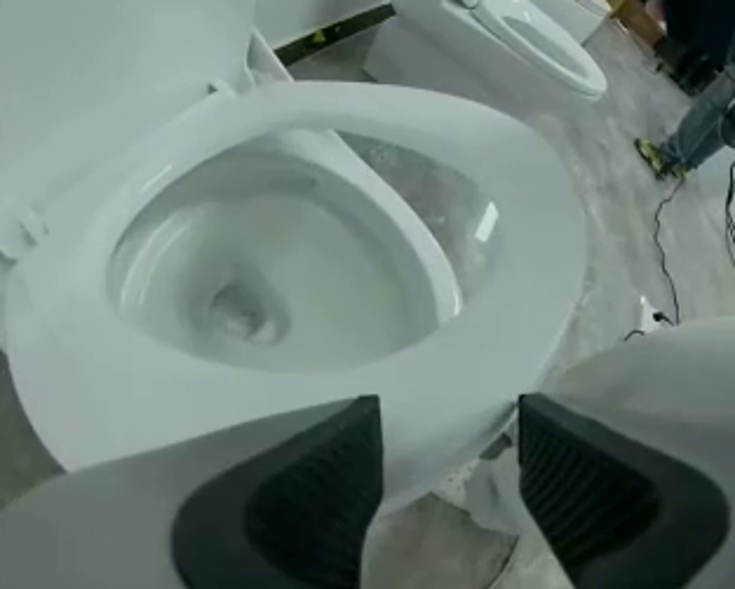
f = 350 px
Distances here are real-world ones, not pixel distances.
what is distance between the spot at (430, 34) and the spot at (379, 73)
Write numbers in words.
twenty-nine centimetres
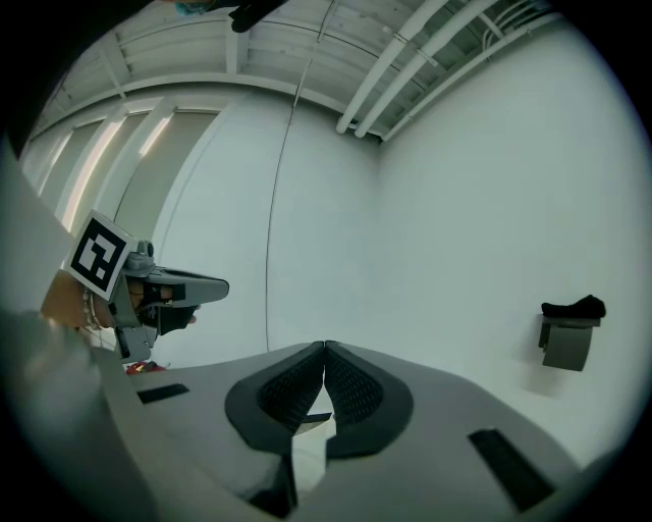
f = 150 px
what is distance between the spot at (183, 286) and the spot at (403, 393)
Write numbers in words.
twenty-one centimetres
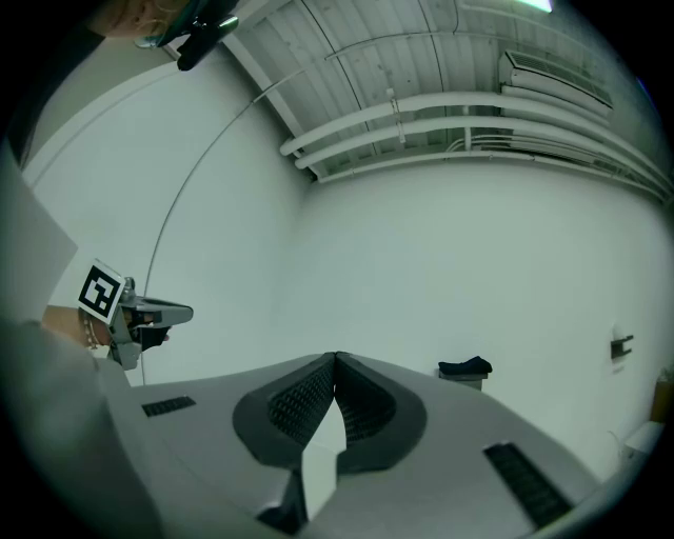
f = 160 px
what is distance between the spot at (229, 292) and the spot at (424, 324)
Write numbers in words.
one hundred four centimetres
